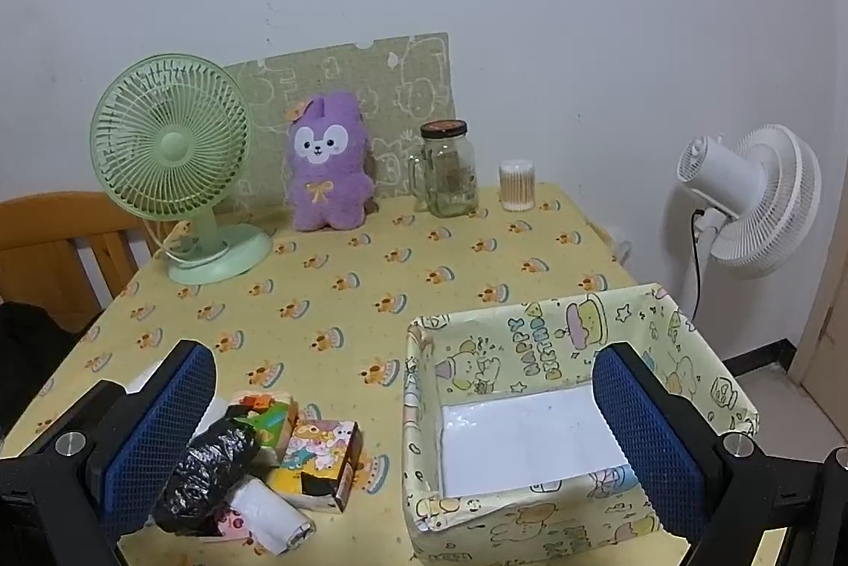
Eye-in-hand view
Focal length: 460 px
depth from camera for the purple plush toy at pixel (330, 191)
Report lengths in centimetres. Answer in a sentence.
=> The distance between the lens and the purple plush toy at pixel (330, 191) is 69.1 centimetres.
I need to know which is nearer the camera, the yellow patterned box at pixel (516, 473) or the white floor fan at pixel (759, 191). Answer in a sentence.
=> Of the yellow patterned box at pixel (516, 473) and the white floor fan at pixel (759, 191), the lower depth value goes to the yellow patterned box.
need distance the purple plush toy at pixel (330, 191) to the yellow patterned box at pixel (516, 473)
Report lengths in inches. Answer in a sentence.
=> Between the purple plush toy at pixel (330, 191) and the yellow patterned box at pixel (516, 473), the distance is 19.9 inches.
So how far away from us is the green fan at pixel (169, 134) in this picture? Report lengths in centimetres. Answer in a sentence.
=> From the viewpoint of this photo, the green fan at pixel (169, 134) is 48.3 centimetres away.
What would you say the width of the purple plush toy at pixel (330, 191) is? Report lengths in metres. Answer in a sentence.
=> The true width of the purple plush toy at pixel (330, 191) is 0.119 metres.
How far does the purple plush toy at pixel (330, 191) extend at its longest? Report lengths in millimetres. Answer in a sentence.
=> The physical length of the purple plush toy at pixel (330, 191) comes to roughly 216 millimetres.
